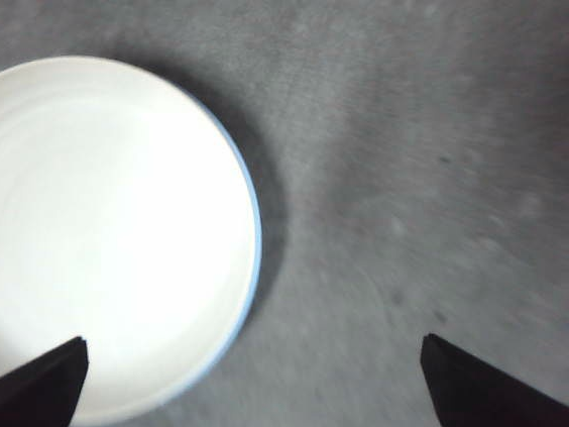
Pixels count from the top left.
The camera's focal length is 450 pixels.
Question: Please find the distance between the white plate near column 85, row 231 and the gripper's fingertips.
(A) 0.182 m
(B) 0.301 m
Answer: A

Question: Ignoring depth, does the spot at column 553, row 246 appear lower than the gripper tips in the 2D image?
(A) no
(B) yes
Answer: A

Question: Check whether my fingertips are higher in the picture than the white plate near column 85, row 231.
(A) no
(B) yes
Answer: A

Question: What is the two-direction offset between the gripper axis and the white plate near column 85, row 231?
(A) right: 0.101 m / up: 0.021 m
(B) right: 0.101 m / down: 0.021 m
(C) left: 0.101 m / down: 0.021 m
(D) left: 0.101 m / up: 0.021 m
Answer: C

